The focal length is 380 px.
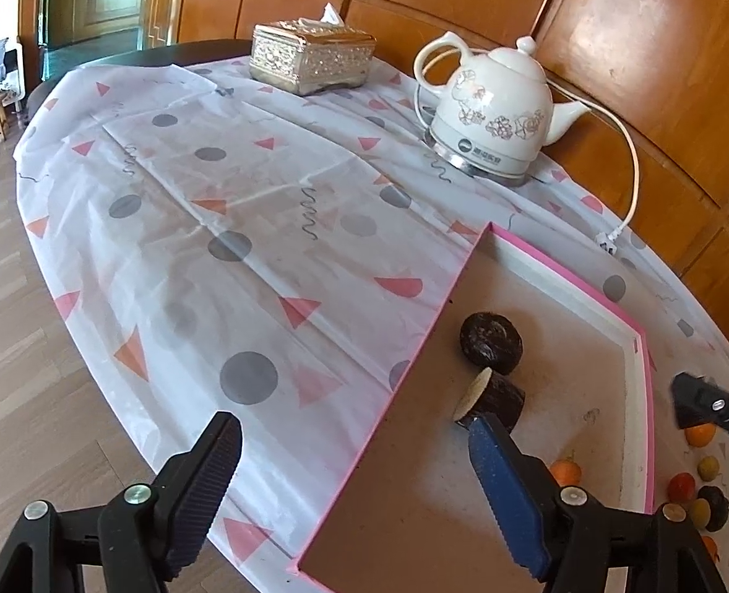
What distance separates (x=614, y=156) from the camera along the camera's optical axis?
18.04 inches

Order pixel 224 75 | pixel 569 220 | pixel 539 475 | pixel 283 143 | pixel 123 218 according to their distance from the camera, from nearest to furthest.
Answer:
pixel 539 475 < pixel 123 218 < pixel 283 143 < pixel 569 220 < pixel 224 75

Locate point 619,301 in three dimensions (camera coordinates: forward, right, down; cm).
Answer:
(36.6, 29.3, 0.2)

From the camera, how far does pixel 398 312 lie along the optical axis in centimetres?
25.8

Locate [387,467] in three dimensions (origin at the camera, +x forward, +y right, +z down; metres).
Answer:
(0.179, 0.012, 0.087)

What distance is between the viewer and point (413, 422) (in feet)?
0.661

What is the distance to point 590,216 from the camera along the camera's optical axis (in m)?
0.492

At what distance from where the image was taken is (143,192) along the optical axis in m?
0.269

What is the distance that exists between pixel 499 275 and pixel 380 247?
108 mm

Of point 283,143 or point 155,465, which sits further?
point 283,143

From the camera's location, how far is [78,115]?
329mm

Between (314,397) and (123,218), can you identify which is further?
(123,218)

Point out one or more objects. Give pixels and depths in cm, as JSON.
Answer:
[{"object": "silver tissue box", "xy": [310, 53], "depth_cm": 45.6}, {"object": "white flowered kettle", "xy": [492, 119], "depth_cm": 40.7}, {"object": "table", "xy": [209, 254], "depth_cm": 24.4}, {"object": "dark round fruit", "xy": [491, 346], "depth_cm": 22.5}, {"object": "shallow pink-edged box", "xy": [419, 502], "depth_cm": 17.0}]

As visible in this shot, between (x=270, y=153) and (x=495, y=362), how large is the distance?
0.290 meters

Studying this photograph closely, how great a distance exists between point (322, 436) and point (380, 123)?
0.437 metres

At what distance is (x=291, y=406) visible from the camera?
0.626 ft

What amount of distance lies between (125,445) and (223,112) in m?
0.609

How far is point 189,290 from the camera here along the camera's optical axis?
0.221 m
